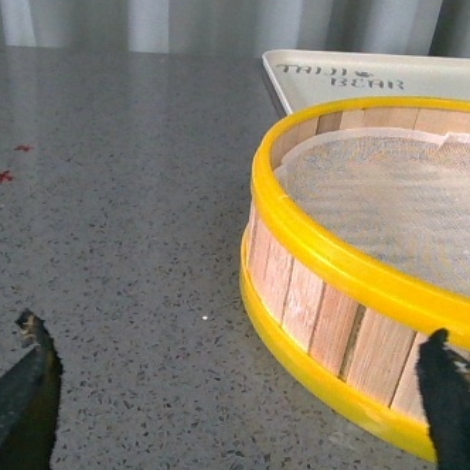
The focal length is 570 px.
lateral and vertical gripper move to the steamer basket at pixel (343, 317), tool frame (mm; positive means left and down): [-48, 56]
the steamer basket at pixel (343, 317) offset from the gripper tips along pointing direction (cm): 8
